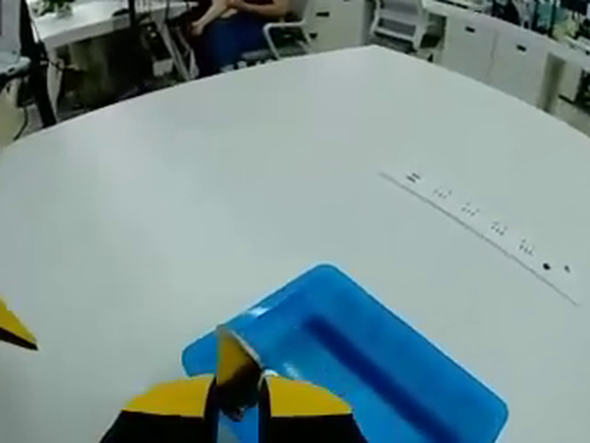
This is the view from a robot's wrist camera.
> What is the depth separation between the point at x=306, y=405 and the container at x=388, y=389, the farther of the two?
14.6 cm
> From the camera's viewpoint, is the point at x=362, y=234 closer in than the point at x=468, y=185?
yes
> How far is the container at x=388, y=389 to the point at x=411, y=171?
29.4 cm
> Where along the depth axis is the point at x=269, y=96, counting from the camera?
61.8 cm
> What's the additional depth of the point at x=72, y=89 compared with the point at x=411, y=171?
169.2 cm
> How far is the point at x=145, y=34 from where the picture was taken?
185.7 cm
> I'm wondering how far the point at x=269, y=96 is from the point at x=306, y=405.
59.3 cm
